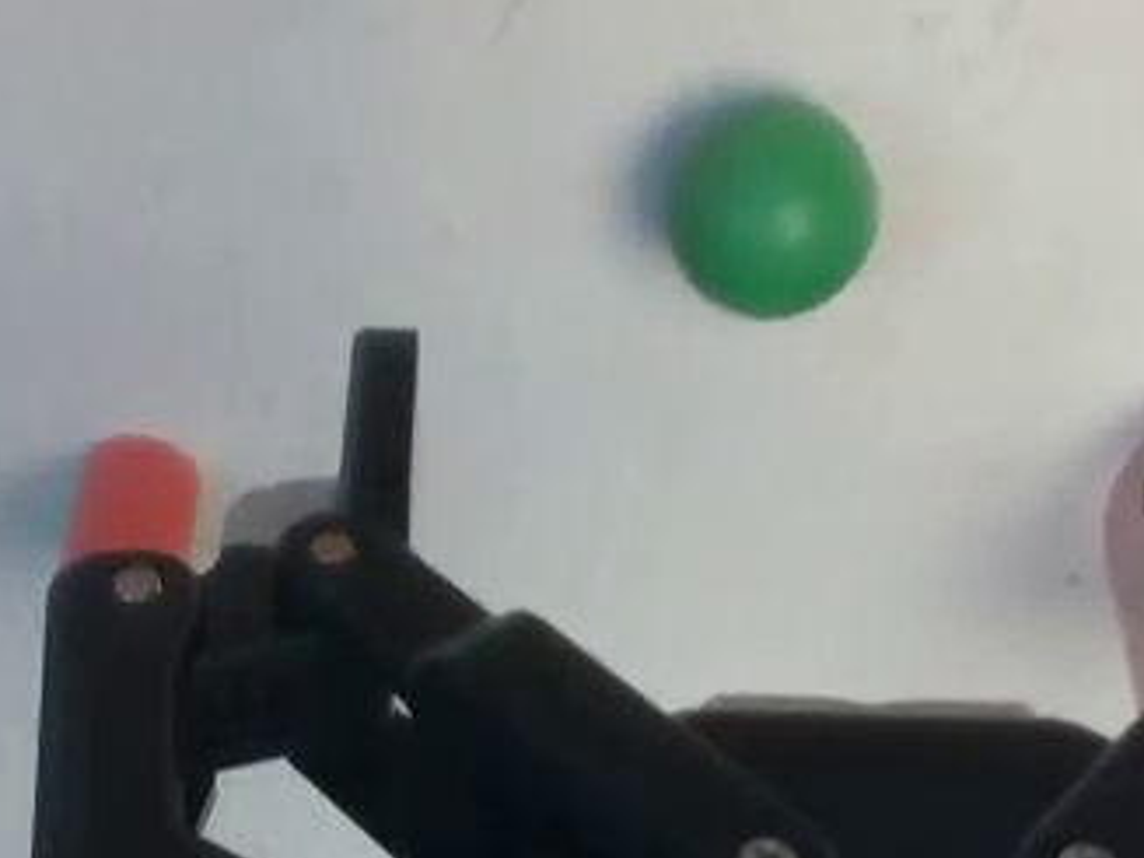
Give me the width of the green ball located at <774, 190>, please. Give it in inches.
~1.6 in
